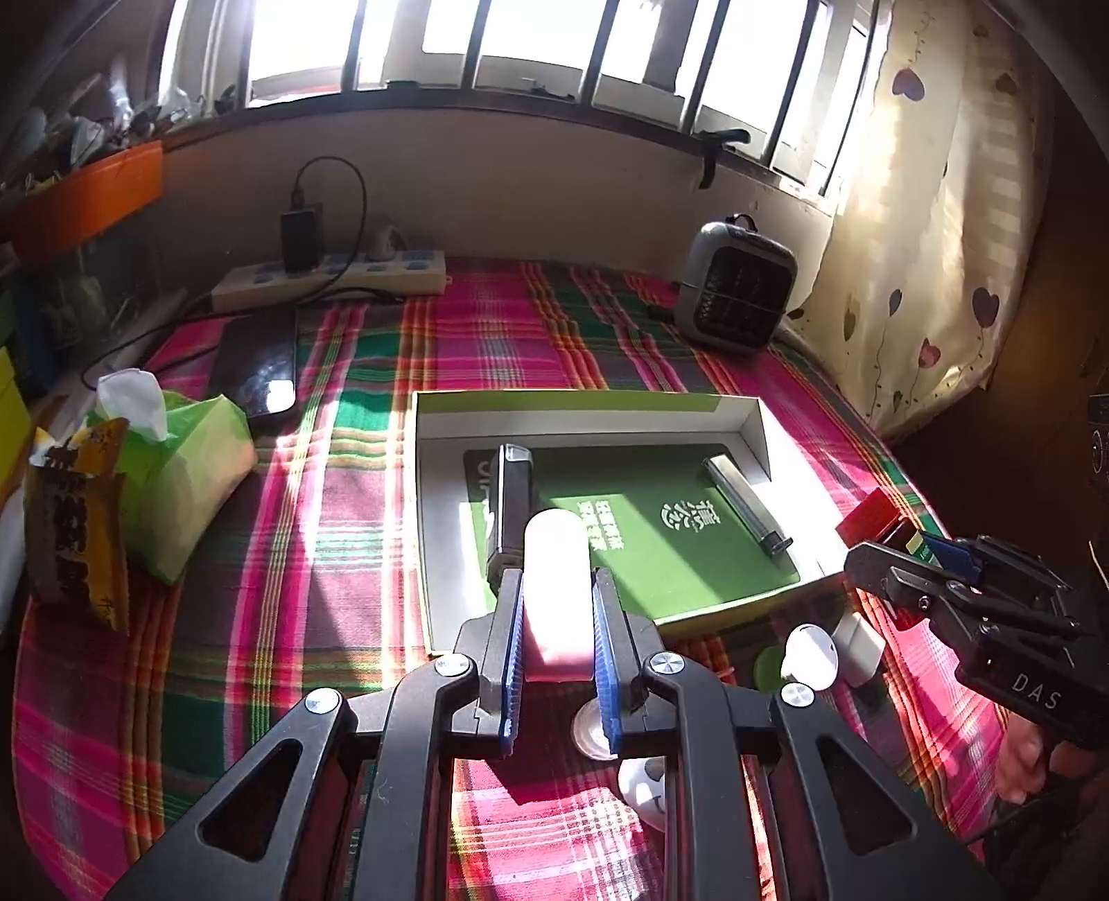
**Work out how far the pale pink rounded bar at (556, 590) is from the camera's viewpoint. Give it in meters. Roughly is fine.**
0.11 meters

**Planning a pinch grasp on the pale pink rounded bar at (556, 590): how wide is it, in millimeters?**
18 millimeters

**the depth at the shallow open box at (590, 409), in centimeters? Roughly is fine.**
26 centimeters

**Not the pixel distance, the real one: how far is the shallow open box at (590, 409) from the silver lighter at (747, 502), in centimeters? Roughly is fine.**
11 centimeters

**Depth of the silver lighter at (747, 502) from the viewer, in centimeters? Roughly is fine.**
25 centimeters

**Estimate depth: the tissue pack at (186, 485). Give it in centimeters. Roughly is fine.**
15 centimeters

